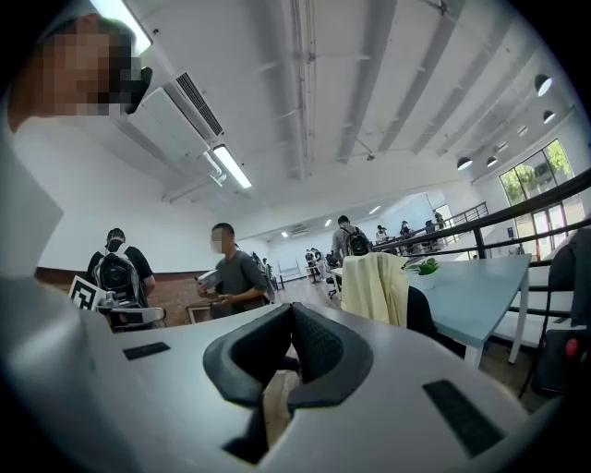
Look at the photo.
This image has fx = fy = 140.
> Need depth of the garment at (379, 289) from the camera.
approximately 0.46 metres
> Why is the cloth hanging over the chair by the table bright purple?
It's pale yellow, not purple.
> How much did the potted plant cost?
Can't tell from the photo.
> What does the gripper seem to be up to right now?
It seems to be held or carried around a large room with its jaws empty, not handling any object yet.
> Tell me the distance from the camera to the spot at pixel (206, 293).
approximately 0.89 metres
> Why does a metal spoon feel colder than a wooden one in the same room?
Metal conducts heat away from your hand faster than wood does.
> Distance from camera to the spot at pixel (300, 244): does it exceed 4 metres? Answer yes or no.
yes
